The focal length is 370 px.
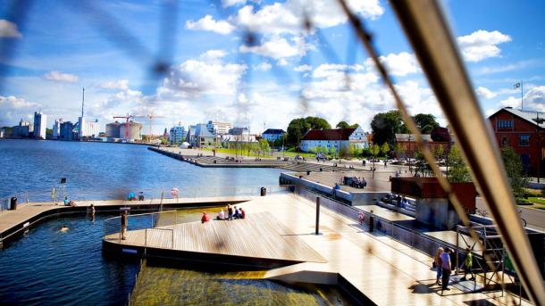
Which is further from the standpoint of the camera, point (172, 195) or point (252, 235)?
point (172, 195)

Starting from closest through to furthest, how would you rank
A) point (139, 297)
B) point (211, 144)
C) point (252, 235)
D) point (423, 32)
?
point (423, 32), point (211, 144), point (139, 297), point (252, 235)

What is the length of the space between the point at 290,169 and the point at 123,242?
47484 millimetres

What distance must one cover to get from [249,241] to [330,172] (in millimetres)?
33310

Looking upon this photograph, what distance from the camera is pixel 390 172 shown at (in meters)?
43.5

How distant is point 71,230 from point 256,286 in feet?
37.5

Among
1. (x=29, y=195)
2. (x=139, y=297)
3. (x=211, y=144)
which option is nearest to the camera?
(x=211, y=144)

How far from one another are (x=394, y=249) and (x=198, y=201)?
1514 centimetres

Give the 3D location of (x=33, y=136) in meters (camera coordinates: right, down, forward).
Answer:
(-1.31, -0.09, 2.04)

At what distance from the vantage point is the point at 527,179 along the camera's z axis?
2609 centimetres

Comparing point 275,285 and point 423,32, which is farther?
point 275,285

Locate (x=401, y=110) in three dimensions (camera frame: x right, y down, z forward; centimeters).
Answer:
(26, -9, 74)

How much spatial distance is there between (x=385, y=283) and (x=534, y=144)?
31646mm

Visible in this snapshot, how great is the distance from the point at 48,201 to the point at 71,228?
19.2 feet

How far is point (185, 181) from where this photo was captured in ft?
127

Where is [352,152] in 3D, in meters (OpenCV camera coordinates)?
(0.55, -0.01, 2.58)

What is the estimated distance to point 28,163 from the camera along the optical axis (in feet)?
115

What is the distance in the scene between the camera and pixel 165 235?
15.2 m

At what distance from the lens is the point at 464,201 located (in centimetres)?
1502

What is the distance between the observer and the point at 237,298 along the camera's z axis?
10695mm

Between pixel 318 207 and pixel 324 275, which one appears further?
pixel 318 207

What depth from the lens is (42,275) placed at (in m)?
12.0

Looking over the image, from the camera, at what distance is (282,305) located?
34.6 feet
